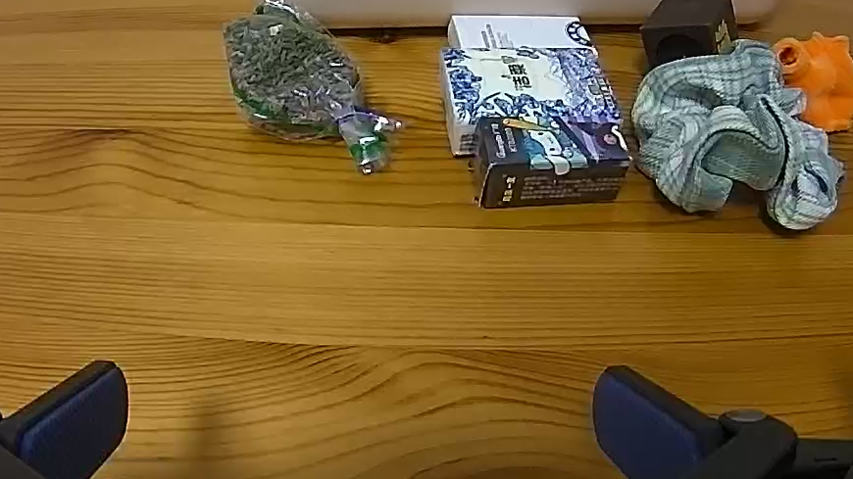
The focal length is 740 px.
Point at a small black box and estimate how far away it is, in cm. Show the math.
Position in the image: (527, 164)
Edge pixels: (551, 122), (551, 204)
Span in pixels = 204 - 122 = 82 px
Actual span ≈ 2.8 cm
Depth = focal length × actual span / span in pixels = 740 × 2.8 / 82 = 25.3 cm
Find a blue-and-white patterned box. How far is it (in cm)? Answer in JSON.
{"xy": [538, 84], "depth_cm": 26.6}
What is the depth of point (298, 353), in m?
0.213
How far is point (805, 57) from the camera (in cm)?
27.3
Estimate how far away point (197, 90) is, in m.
0.305
